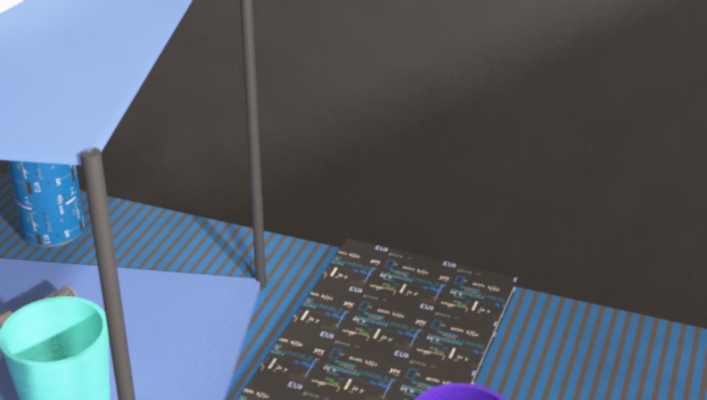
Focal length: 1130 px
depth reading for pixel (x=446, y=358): 82.4 centimeters.
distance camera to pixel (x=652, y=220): 119.6 centimeters.
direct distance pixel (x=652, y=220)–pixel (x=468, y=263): 22.3 centimeters.
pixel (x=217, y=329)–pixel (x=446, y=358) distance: 17.6 centimeters.
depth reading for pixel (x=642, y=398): 80.6 centimeters.
